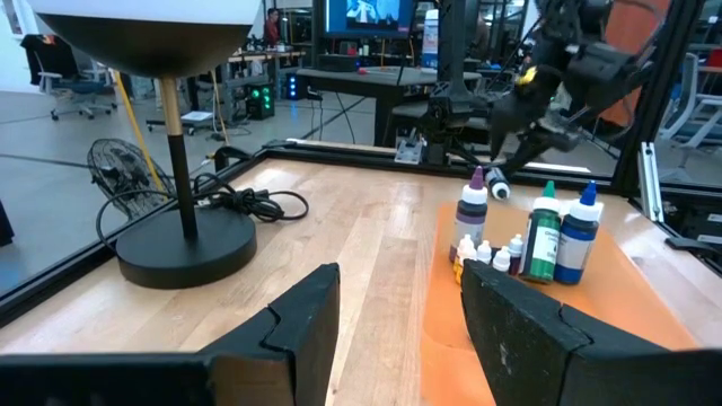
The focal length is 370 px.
Q: Moving sideways at a steady speed, the small bottle at (580, 224) would exit the picture slowest by heading which way, right or left?
A: Left
Q: To find the small bottle at (580, 224) in a copy of this photo flipped top-to-bottom, should you look on the right or left?
A: Right
